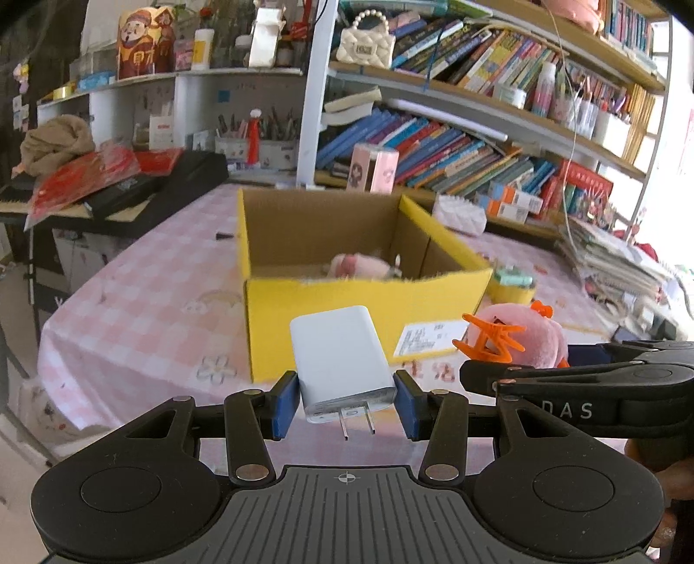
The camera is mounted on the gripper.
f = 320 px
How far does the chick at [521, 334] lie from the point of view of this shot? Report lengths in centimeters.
16.7
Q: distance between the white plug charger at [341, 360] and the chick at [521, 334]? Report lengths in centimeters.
10.7
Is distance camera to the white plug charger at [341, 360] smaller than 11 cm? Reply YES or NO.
NO
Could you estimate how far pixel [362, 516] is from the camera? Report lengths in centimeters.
4.8
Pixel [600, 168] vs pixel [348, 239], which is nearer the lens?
pixel [348, 239]
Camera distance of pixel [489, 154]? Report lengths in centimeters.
71.1
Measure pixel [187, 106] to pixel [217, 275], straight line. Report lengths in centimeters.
66.6
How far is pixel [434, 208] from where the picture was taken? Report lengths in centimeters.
67.7
